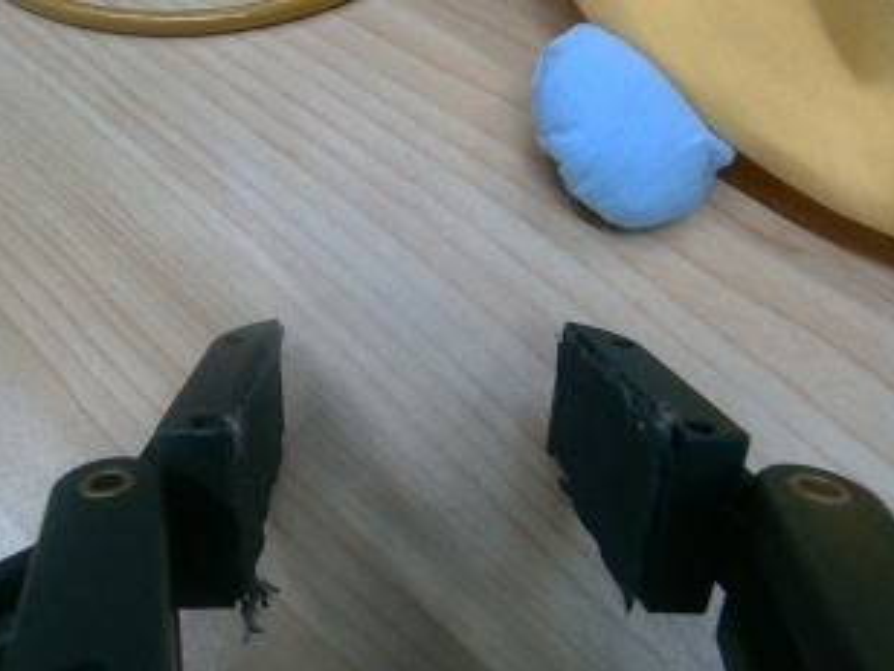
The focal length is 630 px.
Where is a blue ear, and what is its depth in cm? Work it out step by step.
Pixel: (637, 152)
Opposite edges: (541, 57), (693, 209)
Size in the image = √((693 - 541)² + (209 - 57)²) = 215 px
True size ≈ 4.3 cm
Depth = focal length · true size / size in the image = 630 · 4.3 / 215 = 12.6 cm
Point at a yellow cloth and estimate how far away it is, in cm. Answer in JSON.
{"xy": [825, 79], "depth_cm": 11.6}
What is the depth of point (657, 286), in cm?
12.5
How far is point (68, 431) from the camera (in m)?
0.111
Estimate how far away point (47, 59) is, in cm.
15.4
